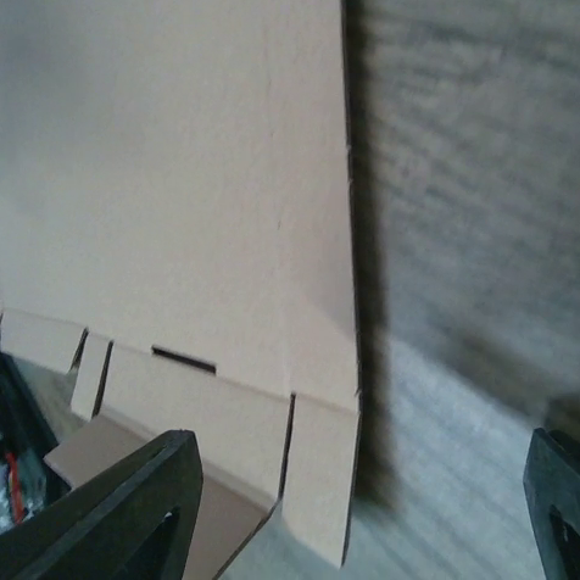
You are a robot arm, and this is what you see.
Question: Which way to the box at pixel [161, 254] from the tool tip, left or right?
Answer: Left.

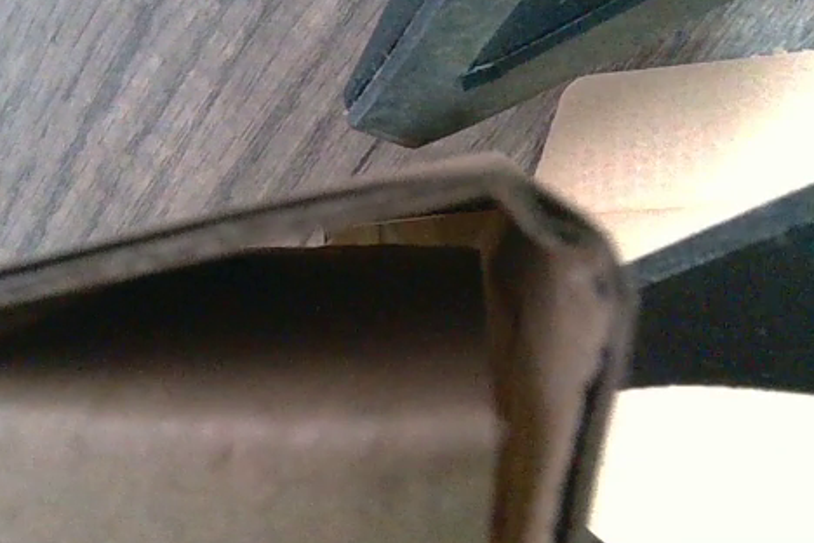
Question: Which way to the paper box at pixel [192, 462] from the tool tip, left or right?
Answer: Left.

